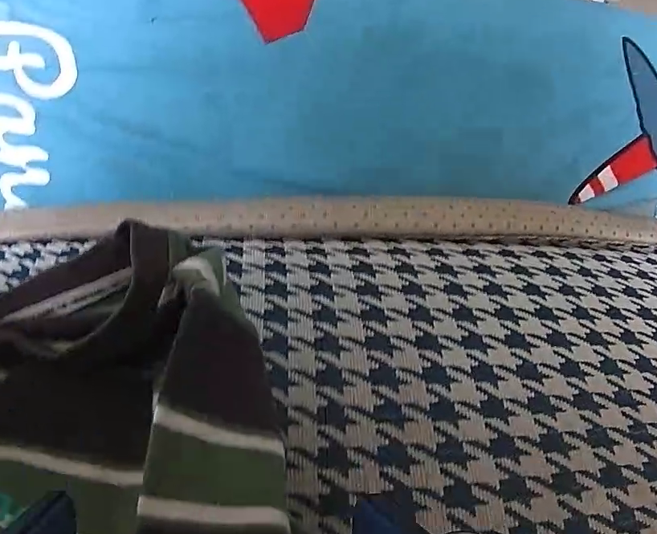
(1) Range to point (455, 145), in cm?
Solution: 40.0 cm
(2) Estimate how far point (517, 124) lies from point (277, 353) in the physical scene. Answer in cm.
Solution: 24.9 cm
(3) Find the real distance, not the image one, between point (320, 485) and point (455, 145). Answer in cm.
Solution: 26.2 cm
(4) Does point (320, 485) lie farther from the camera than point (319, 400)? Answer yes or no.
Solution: no
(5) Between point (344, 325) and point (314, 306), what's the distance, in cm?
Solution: 2.1 cm
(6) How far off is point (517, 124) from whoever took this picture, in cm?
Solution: 40.3 cm
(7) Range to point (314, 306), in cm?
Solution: 30.9 cm
